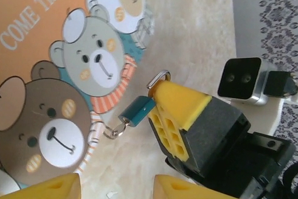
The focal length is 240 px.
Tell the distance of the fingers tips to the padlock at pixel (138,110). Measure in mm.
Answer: 92
